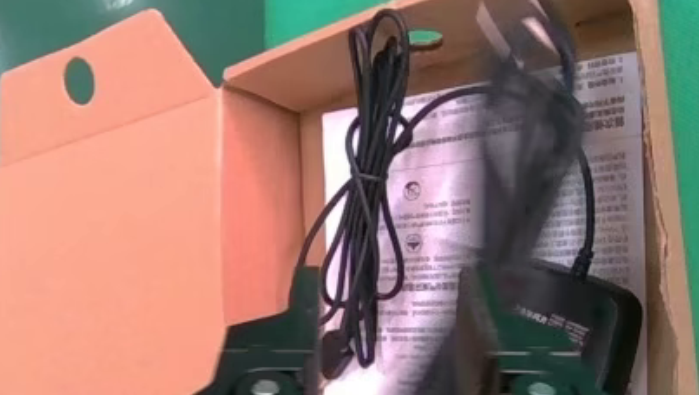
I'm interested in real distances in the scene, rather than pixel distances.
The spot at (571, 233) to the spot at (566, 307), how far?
About 31 mm
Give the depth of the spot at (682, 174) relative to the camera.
About 254 mm
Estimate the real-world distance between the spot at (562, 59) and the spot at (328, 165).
About 125 mm
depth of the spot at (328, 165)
About 342 mm
